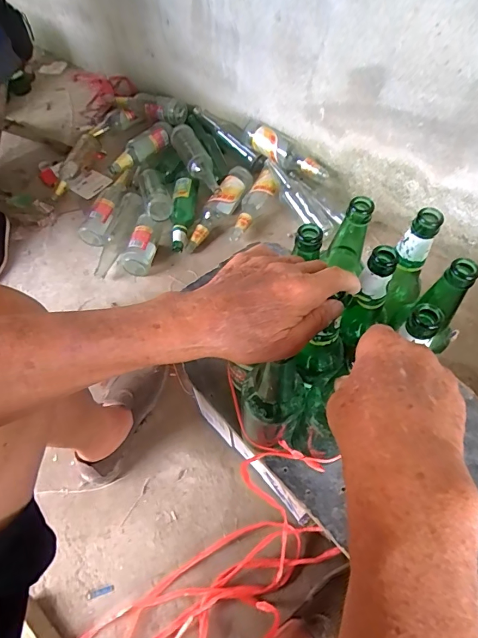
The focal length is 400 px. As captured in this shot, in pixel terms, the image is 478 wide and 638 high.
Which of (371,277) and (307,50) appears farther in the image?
(307,50)

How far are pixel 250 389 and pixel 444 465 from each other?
24.4 centimetres

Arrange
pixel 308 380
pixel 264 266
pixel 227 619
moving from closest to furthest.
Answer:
pixel 264 266 → pixel 308 380 → pixel 227 619

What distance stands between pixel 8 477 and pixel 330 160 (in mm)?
989

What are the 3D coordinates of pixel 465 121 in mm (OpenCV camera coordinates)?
(440, -383, 782)

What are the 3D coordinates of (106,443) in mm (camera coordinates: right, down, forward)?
(-226, 212, 685)

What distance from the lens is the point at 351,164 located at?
1024 mm

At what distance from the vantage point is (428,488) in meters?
0.187

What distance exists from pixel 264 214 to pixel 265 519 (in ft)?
2.476

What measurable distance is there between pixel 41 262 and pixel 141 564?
0.761 meters

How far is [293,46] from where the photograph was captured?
91.0cm

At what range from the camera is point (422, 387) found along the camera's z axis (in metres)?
0.235

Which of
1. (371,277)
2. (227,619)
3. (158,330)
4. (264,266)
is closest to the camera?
(158,330)

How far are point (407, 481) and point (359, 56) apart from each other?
2.964 ft

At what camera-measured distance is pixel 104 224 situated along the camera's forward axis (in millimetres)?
1074

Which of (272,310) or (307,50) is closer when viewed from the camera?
(272,310)

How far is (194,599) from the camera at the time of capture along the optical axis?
0.639 m

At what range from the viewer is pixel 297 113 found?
41.03 inches

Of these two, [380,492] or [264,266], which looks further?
[264,266]

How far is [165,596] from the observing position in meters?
0.641

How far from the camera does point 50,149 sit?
138.8cm

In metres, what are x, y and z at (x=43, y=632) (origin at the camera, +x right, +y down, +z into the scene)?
(-0.301, 0.482, 0.618)

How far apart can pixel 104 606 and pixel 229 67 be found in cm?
125.2
